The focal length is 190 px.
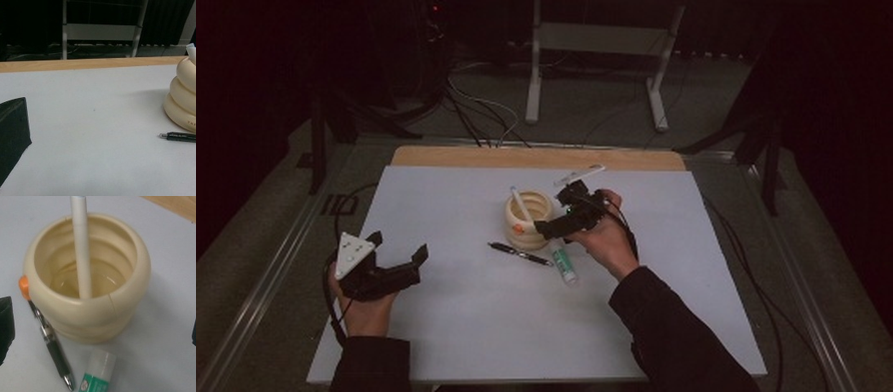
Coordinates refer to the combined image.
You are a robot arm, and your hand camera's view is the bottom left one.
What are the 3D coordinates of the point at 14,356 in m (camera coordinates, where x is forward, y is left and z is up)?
(0.199, 0.094, -0.070)

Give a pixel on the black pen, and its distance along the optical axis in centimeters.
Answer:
(53, 348), 19.6 centimeters

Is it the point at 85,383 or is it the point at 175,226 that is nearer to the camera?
the point at 85,383

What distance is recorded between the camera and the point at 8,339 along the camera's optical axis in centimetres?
7.5

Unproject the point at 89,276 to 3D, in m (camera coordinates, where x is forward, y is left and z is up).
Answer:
(0.168, 0.008, 0.016)

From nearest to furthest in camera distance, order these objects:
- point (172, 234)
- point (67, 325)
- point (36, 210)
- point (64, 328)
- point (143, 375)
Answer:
1. point (67, 325)
2. point (64, 328)
3. point (143, 375)
4. point (172, 234)
5. point (36, 210)

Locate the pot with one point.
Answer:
[40, 255]

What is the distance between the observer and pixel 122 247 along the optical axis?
6.83 inches

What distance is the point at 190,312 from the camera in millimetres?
225

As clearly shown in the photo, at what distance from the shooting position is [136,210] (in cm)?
29.6

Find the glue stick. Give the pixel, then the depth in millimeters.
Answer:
(96, 379), 170 millimeters

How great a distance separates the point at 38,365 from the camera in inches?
7.72

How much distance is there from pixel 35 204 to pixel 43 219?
0.135ft

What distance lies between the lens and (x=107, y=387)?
0.567 ft

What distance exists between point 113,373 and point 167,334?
0.074 metres

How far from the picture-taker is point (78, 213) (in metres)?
0.143

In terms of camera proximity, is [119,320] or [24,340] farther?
[24,340]

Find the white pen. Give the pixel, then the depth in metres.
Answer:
(82, 246), 0.154 metres

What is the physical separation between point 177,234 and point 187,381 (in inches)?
7.62

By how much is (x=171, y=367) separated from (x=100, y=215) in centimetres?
16.7

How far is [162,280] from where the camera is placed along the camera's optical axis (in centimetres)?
24.2
